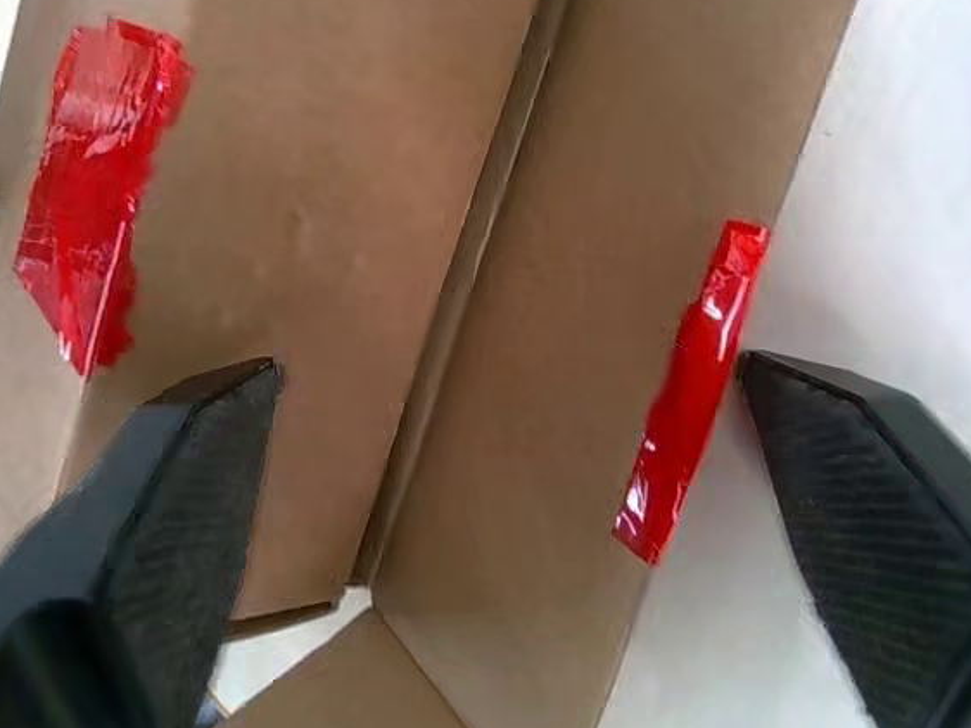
Q: With respect to the picture, does the box seen at (707, 12) head down or up to reach the red tape?
A: down
B: up
A: A: down
Q: For horizontal centring in the photo, must the red tape travel left or right?
A: left
B: right
A: A: left
Q: To sit in the horizontal centre of the image, should the box seen at (707, 12) move right or left?
A: right
B: left
A: B: left
